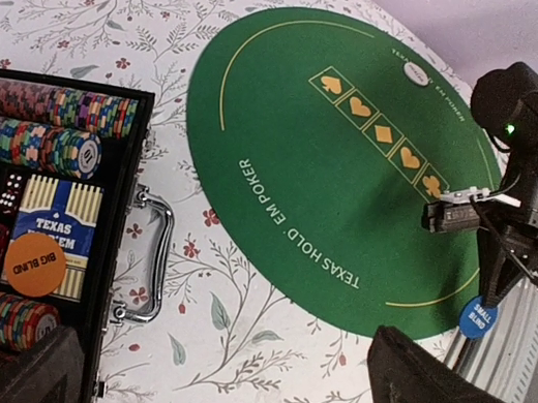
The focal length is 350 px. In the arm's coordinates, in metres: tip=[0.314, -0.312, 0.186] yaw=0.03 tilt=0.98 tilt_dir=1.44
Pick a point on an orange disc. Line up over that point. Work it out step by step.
Orange disc: at (35, 260)
Going straight down, the gripper lands at: (172, 353)
Error right in the picture ~ -0.106 m
Error up in the picture ~ 0.056 m
Picture right, in the arm's axes = (cos(yaw), sin(yaw)) = (cos(0.03), sin(0.03)) = (1.000, 0.030)
Picture up, in the arm's axes = (-sin(yaw), cos(yaw)) = (-0.030, 1.000)
Move = error right * picture right + error up * picture up = -0.106 * (1.000, 0.030) + 0.056 * (-0.030, 1.000) = (-0.108, 0.053) m
New position = tip + move = (0.314, -0.312) + (-0.108, 0.053) = (0.206, -0.259) m
Length of the move = sqrt((-0.108)**2 + 0.053**2) = 0.120 m
Lined up before moving (within 0.02 m)? 0.120 >= 0.02, so no
